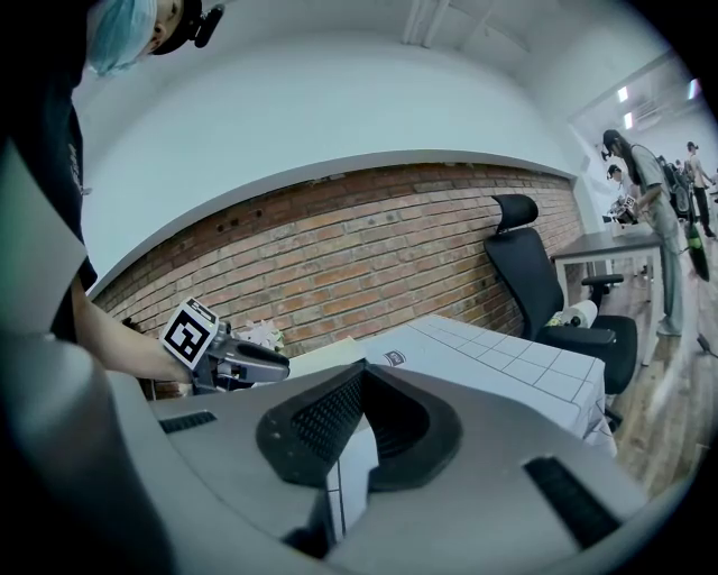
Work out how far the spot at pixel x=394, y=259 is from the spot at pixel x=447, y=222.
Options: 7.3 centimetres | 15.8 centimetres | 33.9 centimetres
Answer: 33.9 centimetres
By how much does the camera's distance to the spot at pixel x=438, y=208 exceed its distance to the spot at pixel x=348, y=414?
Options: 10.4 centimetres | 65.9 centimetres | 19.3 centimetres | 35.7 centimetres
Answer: 65.9 centimetres
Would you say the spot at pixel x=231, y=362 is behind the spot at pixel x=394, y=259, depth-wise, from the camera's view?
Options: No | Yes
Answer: No
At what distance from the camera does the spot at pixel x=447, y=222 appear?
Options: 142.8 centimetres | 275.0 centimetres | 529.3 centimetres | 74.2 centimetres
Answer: 74.2 centimetres
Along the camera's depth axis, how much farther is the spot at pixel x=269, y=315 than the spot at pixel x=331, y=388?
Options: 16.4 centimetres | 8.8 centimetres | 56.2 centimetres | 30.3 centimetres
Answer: 56.2 centimetres
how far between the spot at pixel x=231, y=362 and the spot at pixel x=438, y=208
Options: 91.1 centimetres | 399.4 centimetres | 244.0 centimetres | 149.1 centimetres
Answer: 91.1 centimetres
